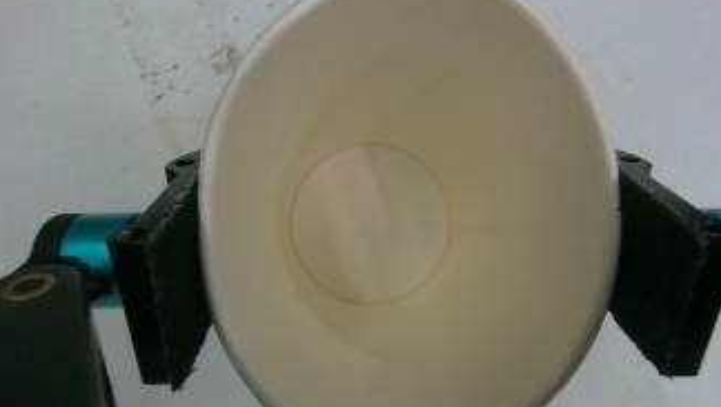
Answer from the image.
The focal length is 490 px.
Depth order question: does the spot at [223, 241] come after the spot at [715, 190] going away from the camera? No.
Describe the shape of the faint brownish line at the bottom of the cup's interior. The line forms a circle.
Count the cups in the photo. One cup.
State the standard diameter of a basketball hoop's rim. 18 inches (about 46 cm)
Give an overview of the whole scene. A white cup is seen from above, looking down into its empty interior, with a black gripper jaw on either side. The surface behind it is pale, with some brownish marks near the top left.
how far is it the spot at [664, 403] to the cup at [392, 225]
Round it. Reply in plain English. The actual distance between the spot at [664, 403] and the cup at [392, 225] is close to 12 centimeters.
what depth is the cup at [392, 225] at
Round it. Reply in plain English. The distance between the camera and the cup at [392, 225] comes out to 13 centimeters.
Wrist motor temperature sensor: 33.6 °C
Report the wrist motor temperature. 33.6 °C
